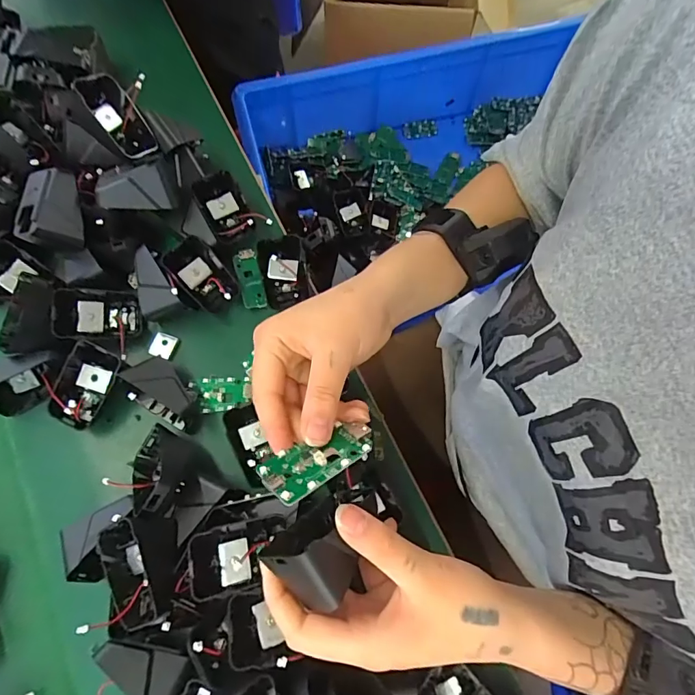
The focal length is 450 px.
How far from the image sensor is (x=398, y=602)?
237 mm

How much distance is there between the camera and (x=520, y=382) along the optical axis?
271 millimetres

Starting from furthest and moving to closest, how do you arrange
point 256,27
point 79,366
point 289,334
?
1. point 256,27
2. point 79,366
3. point 289,334

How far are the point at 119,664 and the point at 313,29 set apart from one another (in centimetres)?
135.9

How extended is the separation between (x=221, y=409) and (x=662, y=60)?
37.3 cm

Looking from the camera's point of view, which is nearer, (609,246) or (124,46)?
(609,246)

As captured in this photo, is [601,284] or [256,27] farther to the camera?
[256,27]

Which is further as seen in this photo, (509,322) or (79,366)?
(79,366)

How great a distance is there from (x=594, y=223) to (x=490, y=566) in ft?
1.351

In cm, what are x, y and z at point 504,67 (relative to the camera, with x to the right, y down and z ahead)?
(27.1, -48.4, 76.9)

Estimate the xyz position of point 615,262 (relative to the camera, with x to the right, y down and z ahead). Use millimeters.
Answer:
(129, -41, 214)

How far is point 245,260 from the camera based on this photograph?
1.474 feet

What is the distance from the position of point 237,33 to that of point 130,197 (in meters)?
0.446

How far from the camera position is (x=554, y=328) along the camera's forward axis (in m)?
0.244

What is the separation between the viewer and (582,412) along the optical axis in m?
0.239

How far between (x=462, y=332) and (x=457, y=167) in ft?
1.586

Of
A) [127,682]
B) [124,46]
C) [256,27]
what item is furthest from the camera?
[256,27]

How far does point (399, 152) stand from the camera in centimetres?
81.5

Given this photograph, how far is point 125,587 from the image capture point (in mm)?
314

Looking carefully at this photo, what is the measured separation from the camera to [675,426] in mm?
198

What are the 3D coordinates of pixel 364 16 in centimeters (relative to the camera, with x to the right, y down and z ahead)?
(4.1, -80.4, 108.1)

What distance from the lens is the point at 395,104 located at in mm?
774

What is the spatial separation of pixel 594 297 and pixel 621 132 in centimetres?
8.2
